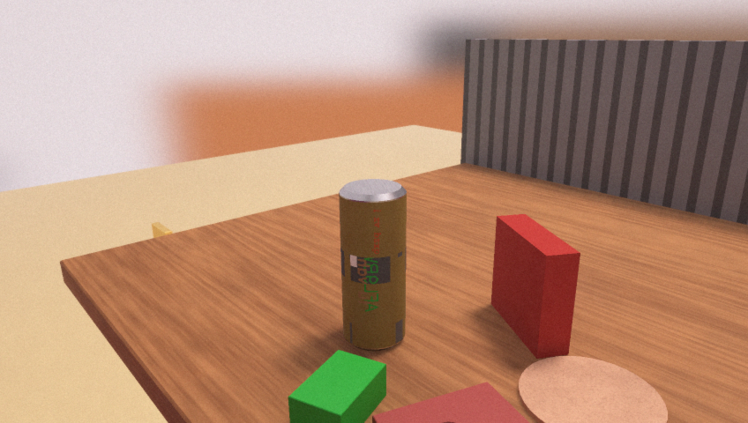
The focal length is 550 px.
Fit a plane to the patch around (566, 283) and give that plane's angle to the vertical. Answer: 0°
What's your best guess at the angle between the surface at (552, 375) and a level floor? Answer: 0°
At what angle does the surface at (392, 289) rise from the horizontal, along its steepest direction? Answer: 90°
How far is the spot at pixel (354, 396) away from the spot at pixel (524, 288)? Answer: 17.6 cm
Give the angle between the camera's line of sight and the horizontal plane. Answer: 18°
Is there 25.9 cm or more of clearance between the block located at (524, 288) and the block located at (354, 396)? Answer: no
